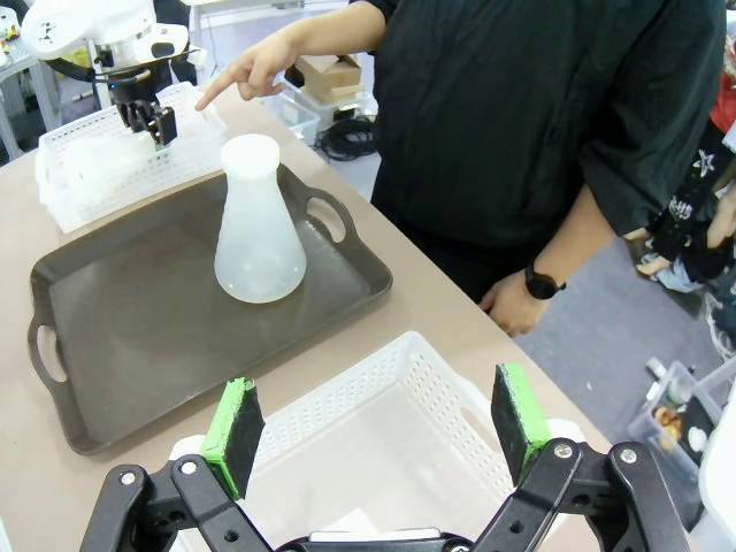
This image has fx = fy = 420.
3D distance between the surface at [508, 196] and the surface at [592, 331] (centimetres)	124.4
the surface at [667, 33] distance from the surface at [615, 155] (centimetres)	15.7
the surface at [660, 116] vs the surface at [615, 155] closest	surface at [660, 116]
